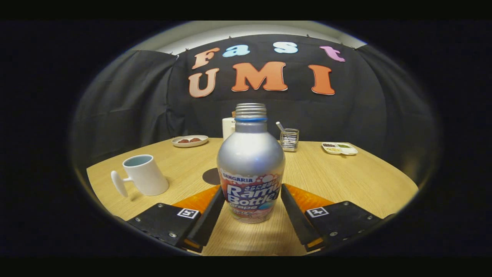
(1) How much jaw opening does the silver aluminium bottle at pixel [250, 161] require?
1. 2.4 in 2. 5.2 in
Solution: 1. 2.4 in
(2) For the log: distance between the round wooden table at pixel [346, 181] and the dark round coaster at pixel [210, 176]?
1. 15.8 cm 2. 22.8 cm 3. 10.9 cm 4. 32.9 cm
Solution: 4. 32.9 cm
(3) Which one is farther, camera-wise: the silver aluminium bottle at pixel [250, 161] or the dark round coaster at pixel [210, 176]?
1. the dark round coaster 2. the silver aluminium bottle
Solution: 1. the dark round coaster
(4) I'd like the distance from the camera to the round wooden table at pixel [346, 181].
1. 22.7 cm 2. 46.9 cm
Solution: 1. 22.7 cm
